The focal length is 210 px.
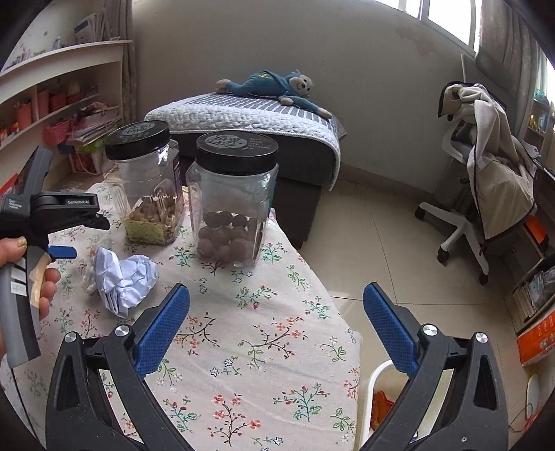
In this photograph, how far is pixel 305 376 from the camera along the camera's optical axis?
7.26 inches

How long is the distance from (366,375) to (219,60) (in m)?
1.340

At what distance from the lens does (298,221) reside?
0.605 meters

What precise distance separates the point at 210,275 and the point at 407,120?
1.140m

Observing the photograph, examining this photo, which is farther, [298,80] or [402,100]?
[402,100]

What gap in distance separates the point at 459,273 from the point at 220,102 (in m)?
1.169

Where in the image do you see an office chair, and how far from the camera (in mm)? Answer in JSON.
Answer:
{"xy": [461, 224], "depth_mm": 793}

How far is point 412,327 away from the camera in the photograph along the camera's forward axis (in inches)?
2.69

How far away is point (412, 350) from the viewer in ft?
0.193

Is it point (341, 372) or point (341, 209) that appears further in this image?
point (341, 209)

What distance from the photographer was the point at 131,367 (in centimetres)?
4.6

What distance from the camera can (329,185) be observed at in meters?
0.517

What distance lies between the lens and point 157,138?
202 millimetres

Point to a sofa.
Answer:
[278,139]

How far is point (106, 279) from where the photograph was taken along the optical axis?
16.4 centimetres

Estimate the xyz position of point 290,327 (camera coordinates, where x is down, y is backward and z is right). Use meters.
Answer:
(0.116, -0.230, 0.015)

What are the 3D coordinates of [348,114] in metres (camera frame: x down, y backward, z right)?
(-0.551, -0.907, 0.347)

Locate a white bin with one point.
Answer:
(380, 399)

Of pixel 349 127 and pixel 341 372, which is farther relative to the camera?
pixel 349 127

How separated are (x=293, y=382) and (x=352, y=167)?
1093 mm
